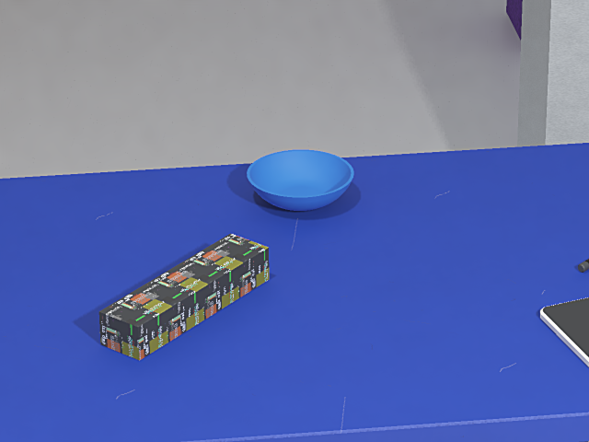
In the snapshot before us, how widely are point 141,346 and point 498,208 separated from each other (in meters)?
0.44

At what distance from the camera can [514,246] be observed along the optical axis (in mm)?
2437

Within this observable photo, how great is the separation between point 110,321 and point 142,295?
0.05 metres

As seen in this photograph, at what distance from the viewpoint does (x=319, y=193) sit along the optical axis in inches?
99.60

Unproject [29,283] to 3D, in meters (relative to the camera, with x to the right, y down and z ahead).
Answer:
(-0.249, 0.058, 2.380)

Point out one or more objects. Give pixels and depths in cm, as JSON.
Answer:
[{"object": "box", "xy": [183, 296], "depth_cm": 228.1}]

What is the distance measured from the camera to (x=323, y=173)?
255.0cm

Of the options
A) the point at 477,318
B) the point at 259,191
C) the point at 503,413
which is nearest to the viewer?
the point at 503,413

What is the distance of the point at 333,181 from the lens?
2.54 metres

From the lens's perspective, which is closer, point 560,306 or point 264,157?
point 560,306

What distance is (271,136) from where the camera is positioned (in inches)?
179.20

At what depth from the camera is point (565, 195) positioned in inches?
99.64

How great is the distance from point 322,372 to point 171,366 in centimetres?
13.4

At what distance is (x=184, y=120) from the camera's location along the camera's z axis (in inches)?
181.74

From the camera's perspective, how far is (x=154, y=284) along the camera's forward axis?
2303 mm

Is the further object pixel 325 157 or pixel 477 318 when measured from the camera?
pixel 325 157

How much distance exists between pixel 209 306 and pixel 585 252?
377mm

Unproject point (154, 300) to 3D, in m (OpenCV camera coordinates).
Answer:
(-0.126, 0.072, 2.276)
